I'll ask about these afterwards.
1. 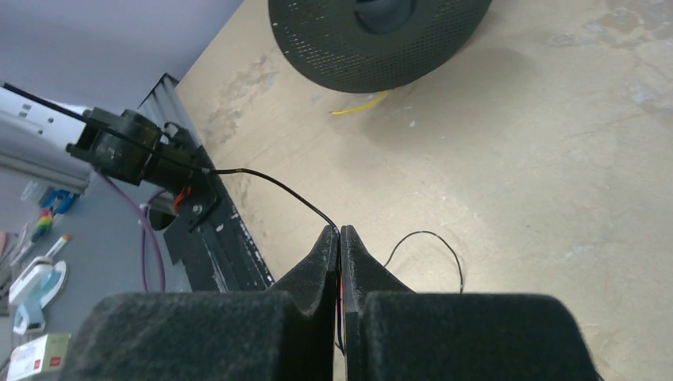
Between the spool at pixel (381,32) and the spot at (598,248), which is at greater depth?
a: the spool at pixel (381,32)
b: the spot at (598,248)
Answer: a
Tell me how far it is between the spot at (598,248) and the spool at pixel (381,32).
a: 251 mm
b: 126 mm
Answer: a
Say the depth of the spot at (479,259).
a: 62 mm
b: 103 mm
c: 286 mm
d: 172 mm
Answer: c
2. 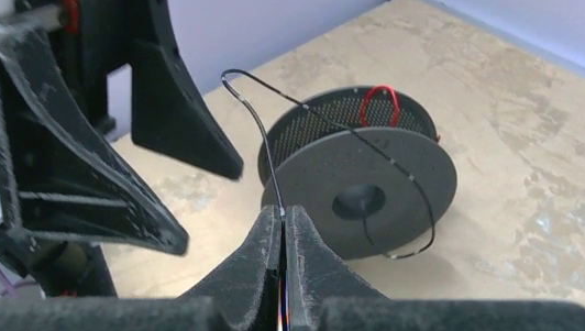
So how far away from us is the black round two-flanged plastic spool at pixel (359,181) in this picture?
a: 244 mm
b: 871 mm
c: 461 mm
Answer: c
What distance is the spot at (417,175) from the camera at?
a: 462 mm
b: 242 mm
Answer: a
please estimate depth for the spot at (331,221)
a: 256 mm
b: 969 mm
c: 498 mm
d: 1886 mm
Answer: c
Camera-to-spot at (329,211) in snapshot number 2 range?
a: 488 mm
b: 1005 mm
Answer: a
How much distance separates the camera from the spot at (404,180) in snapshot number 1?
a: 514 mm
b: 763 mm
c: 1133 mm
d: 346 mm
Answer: d
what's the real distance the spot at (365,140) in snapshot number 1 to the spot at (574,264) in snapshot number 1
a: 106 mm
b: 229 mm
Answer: b
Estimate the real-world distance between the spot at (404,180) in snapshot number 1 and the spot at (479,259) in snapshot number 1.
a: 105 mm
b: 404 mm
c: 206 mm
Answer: a
